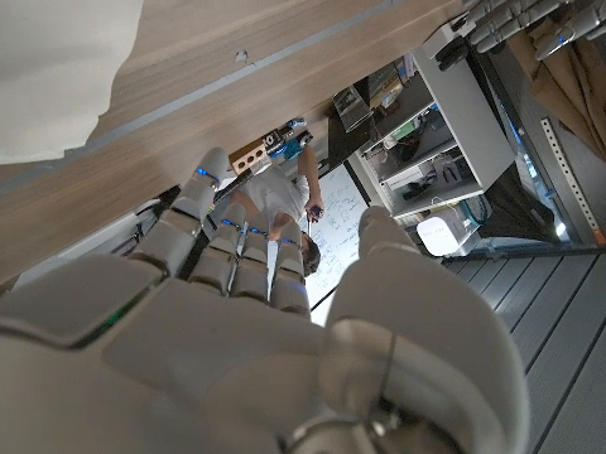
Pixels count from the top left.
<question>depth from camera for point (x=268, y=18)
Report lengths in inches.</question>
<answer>Around 11.1 inches.</answer>
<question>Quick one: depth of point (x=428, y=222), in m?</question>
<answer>Around 2.138 metres.</answer>
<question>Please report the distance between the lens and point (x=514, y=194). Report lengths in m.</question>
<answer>Around 2.086 metres.</answer>
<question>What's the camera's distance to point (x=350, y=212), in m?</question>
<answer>Around 2.277 metres.</answer>
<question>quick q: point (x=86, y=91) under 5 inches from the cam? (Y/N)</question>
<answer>N.</answer>
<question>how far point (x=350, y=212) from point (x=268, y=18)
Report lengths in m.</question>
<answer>Around 2.040 metres.</answer>
